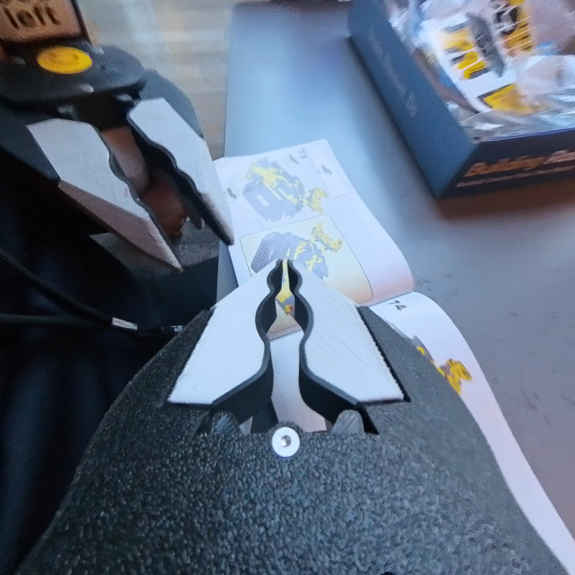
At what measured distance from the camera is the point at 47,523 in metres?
0.122

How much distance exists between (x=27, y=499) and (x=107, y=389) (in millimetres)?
62

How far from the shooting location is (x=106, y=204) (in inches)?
4.12

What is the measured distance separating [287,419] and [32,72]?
23.5 cm

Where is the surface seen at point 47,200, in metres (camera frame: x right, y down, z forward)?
(-0.167, -0.060, 0.168)

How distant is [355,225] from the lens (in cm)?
21.1

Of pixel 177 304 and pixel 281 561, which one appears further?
pixel 177 304

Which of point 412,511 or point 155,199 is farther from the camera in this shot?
point 155,199

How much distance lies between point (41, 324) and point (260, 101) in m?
0.305

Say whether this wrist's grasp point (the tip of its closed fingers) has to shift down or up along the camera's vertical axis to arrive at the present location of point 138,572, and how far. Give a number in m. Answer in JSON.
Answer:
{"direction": "down", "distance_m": 0.057}

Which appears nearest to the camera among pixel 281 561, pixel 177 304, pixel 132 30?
pixel 281 561

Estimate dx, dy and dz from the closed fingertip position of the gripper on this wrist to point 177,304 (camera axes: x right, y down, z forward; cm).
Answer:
(-13.2, 3.4, 13.8)

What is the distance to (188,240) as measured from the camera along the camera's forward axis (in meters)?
1.021

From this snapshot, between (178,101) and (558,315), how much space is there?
0.300 m

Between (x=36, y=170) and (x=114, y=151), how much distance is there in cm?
5.2

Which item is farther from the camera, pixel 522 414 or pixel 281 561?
pixel 522 414

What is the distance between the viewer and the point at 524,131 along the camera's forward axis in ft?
0.691

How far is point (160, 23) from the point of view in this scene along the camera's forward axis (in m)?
1.857

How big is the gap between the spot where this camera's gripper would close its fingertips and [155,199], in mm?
107

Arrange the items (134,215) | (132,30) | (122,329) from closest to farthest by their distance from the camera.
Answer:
(134,215) < (122,329) < (132,30)

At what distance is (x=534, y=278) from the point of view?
193 mm

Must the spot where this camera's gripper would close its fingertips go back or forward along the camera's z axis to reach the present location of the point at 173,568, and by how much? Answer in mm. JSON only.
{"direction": "back", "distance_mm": 116}

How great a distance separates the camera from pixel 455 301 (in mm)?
185

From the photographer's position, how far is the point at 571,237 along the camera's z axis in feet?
0.689

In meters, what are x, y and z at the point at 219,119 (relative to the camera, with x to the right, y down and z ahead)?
(-0.382, -0.948, 1.360)

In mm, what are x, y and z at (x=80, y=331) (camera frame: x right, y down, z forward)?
(-148, 32, 172)

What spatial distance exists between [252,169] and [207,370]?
0.218 metres
